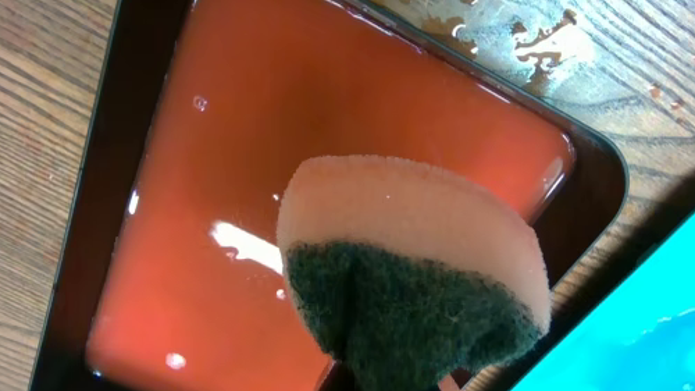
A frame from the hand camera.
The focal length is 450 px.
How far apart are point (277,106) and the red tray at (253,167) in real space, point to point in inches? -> 1.2 in.
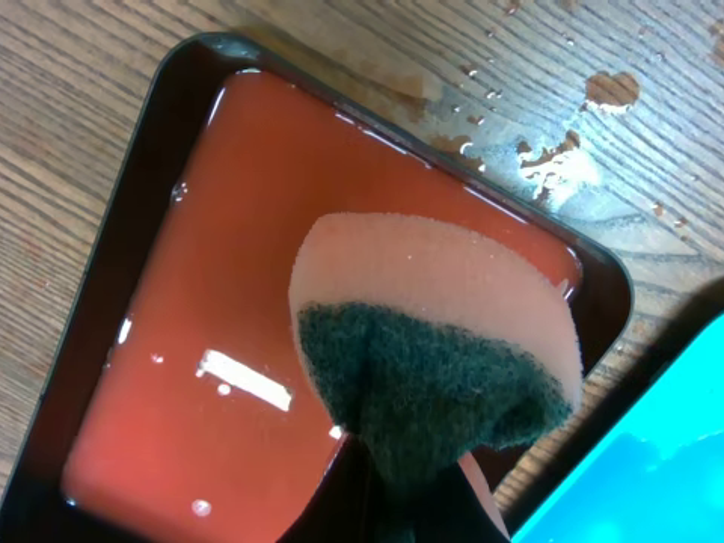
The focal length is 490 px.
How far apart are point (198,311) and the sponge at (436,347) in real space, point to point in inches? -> 7.1 in.
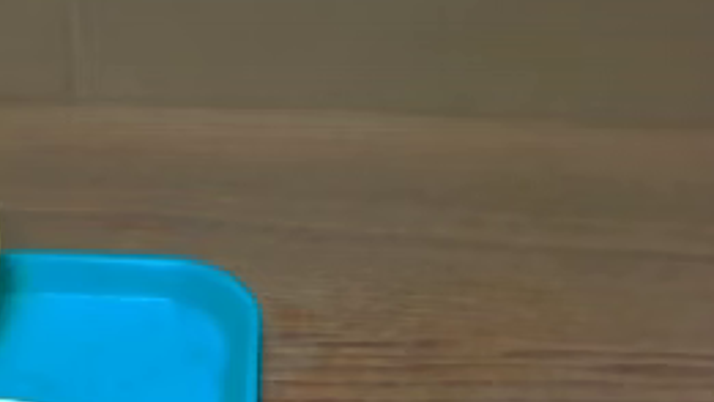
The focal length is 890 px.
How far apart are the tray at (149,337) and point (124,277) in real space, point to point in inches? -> 1.4 in.
